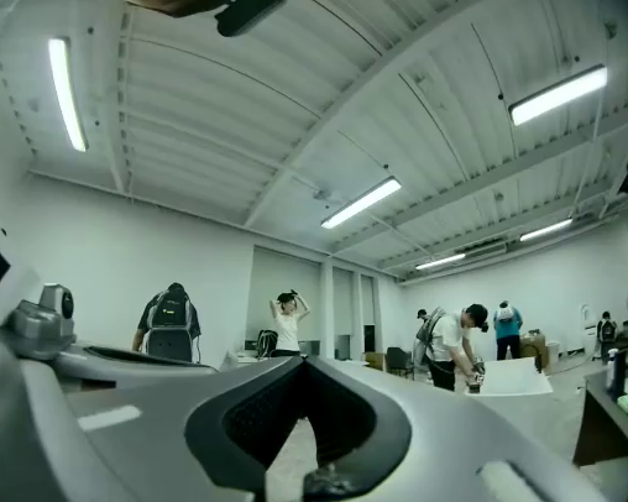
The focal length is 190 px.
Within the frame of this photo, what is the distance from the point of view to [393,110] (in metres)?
1.344

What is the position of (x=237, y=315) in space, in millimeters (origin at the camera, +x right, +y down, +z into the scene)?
(-1095, 927, 2469)

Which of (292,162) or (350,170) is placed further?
(350,170)

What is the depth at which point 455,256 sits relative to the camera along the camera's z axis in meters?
3.389

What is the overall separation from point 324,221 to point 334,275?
72.86 inches

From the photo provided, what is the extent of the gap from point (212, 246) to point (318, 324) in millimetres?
2314

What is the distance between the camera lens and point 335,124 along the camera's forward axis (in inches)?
52.46

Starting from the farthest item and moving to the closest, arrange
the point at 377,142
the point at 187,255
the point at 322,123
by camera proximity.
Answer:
the point at 187,255
the point at 377,142
the point at 322,123

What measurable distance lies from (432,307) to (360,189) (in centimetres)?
382.3

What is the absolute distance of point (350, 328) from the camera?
3855mm

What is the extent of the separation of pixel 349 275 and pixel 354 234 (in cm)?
130.0

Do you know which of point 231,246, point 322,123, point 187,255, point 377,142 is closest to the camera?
point 322,123

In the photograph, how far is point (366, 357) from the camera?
334.7cm

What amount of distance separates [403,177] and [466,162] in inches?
30.23

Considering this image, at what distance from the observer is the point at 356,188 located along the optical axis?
227.7 centimetres

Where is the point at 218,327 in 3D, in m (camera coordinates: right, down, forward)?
(-1.311, 1.028, 2.251)

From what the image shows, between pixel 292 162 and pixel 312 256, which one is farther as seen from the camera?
pixel 312 256

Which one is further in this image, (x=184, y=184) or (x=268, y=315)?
(x=268, y=315)

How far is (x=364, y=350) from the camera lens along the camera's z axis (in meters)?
3.629

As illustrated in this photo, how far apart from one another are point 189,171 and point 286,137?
1259 mm

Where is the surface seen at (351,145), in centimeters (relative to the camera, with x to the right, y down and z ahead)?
(37.1, -103.9, 171.2)

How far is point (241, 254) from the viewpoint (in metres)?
2.821

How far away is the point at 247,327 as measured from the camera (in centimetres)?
259.4
